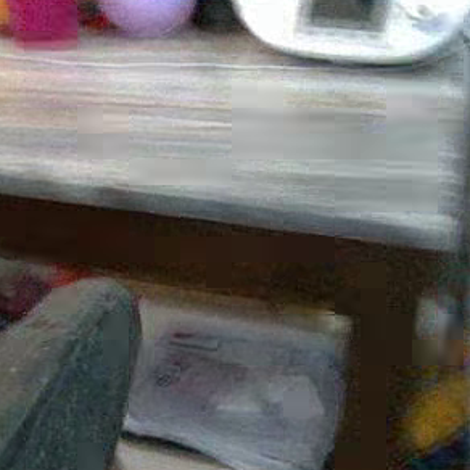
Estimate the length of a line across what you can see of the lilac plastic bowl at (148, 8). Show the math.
Actual span: about 11.8 cm
Edges: (102, 8), (193, 8)
Span in the image = 193 - 102 = 91 px
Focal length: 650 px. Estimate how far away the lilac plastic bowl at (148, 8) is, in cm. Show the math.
Distance = focal length * actual span / span in the image = 650 * 11.8 / 91 = 84.3 cm
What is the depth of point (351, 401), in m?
0.447
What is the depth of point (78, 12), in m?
0.857
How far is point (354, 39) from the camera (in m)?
0.705
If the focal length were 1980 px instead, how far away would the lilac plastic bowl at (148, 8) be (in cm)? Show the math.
Distance = focal length * actual span / span in the image = 1980 * 11.8 / 91 = 256.7 cm
